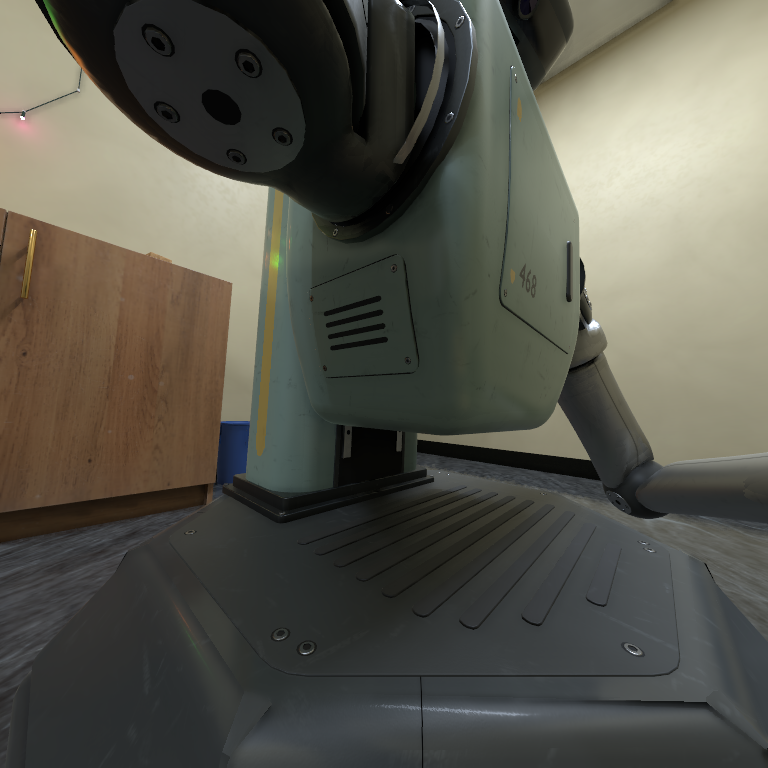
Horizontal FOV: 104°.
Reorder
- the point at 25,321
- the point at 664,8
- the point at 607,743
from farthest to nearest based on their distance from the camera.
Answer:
the point at 664,8, the point at 25,321, the point at 607,743

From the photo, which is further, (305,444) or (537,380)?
(305,444)

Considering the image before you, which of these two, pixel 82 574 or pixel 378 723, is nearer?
pixel 378 723

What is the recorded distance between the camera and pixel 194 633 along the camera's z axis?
0.463 feet

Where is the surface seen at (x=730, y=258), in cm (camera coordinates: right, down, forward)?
(170.0, -61.6, 147.5)

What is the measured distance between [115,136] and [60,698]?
188.5 cm

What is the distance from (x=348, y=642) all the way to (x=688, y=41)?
302.6 centimetres

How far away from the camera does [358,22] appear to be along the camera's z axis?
4.19 inches

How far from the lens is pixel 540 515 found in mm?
313

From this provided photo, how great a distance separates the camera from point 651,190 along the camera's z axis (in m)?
1.702

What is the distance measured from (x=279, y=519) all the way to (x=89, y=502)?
3.135 feet

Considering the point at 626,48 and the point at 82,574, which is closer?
the point at 82,574

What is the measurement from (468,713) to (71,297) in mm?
1152

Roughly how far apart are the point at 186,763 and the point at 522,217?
30.1 centimetres

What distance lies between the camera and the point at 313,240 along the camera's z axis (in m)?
0.224

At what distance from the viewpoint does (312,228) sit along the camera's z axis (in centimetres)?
22.5

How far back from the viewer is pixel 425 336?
0.171 m

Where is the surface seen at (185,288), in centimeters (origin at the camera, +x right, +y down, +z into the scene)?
(-65.4, -31.4, 99.0)

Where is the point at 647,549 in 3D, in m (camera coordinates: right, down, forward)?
(0.214, 0.134, 0.244)

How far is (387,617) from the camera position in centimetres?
15.2

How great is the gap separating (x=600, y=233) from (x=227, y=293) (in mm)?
2129

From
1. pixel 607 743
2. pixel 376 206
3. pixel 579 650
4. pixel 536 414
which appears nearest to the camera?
pixel 607 743

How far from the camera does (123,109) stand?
0.125m
